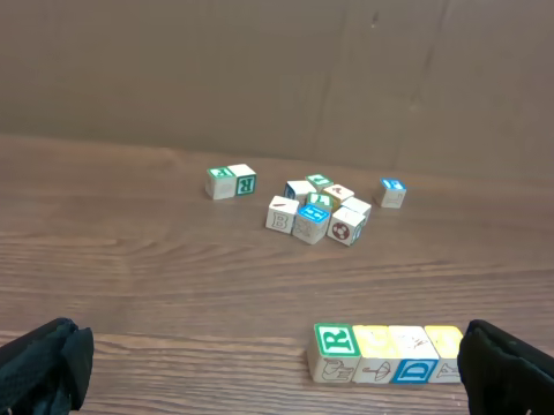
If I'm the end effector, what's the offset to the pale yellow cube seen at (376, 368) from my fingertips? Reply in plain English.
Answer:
The move is 0.08 m to the right, 0.15 m down and 0.12 m forward.
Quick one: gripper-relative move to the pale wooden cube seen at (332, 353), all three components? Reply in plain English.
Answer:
I'd say 0.05 m to the right, 0.13 m down and 0.12 m forward.
